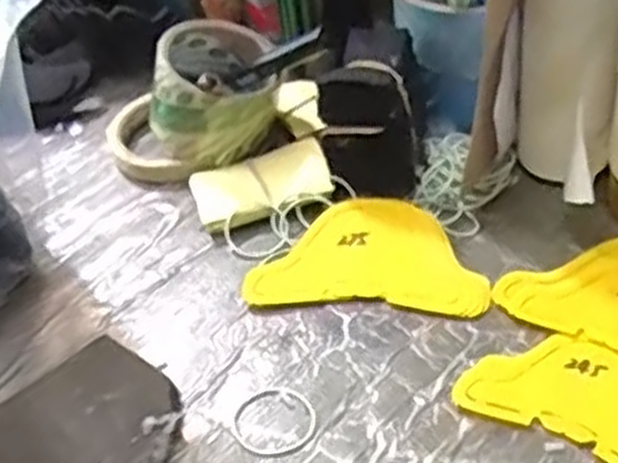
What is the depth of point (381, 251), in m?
0.57
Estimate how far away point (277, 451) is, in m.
0.50
